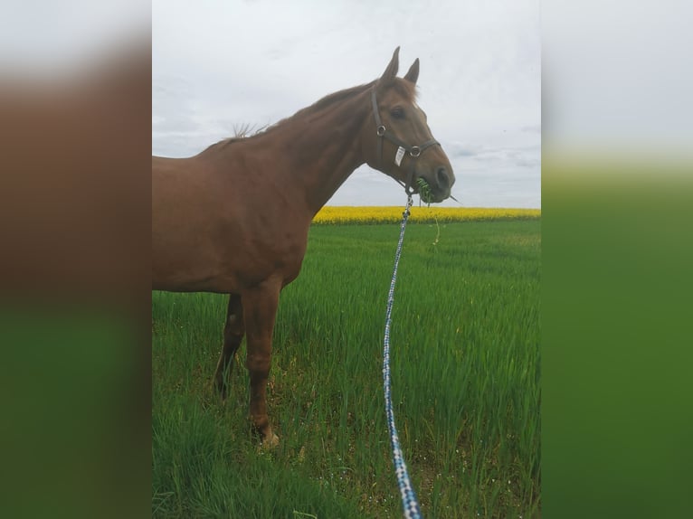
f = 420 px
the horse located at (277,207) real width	2.3 ft
